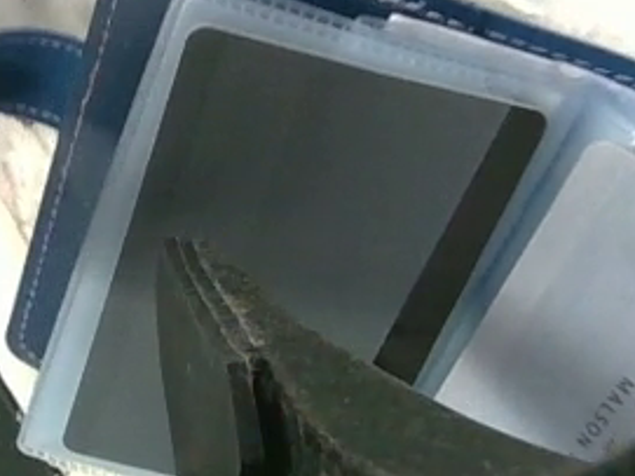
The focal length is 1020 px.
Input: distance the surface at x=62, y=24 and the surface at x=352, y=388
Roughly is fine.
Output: Close to 170 millimetres.
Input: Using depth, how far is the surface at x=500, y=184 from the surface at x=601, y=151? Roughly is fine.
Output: Straight line: 15 millimetres.
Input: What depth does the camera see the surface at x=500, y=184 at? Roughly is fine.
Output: Estimated at 162 millimetres.
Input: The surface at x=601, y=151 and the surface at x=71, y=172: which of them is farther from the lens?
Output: The surface at x=71, y=172 is further.
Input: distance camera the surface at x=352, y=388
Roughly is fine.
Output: Estimated at 93 millimetres.
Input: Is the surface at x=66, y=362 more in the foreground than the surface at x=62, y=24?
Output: Yes.
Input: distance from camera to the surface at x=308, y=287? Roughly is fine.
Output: The depth is 170 millimetres.
